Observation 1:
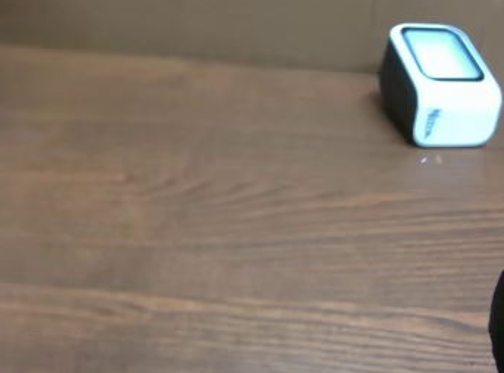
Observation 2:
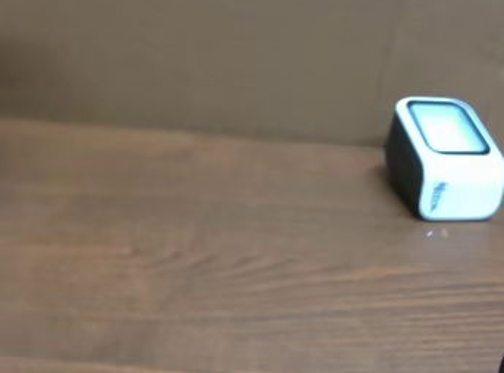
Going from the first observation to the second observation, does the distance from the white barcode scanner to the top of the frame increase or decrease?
increase
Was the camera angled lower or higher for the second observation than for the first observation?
higher
